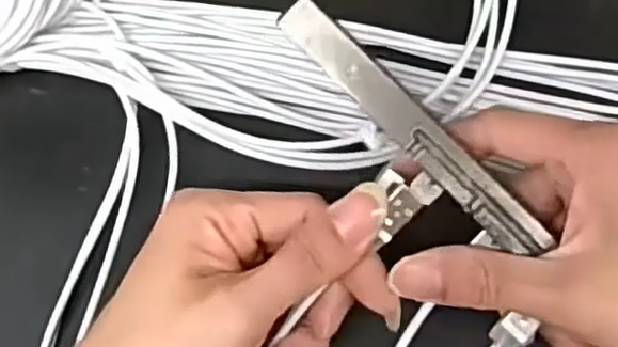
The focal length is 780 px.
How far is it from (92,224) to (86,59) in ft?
0.255

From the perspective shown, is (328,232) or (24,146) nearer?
(328,232)

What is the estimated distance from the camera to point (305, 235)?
11.38 inches

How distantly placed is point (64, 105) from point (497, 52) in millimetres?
205

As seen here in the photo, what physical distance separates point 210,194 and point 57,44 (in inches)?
5.10

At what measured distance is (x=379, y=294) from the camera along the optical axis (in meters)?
0.299

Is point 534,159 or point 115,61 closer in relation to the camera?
point 534,159

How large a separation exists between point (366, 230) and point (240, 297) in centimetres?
5.2

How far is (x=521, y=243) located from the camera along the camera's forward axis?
287 millimetres

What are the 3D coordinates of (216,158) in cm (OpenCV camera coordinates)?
(-4.3, -0.7, 36.6)

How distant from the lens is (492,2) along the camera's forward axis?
35.5 centimetres

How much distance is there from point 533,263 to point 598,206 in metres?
0.030

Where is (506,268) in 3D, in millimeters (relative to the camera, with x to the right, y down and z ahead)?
(69, 33, 276)

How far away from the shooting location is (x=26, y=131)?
37.7 cm

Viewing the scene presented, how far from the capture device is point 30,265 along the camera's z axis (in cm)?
36.7

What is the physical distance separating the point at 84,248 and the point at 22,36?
104mm

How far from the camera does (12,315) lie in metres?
0.364

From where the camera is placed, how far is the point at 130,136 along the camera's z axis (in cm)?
35.6

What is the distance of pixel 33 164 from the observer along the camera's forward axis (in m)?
0.373

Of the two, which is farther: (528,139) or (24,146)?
(24,146)

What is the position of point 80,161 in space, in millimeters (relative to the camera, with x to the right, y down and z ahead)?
(-107, -6, 369)
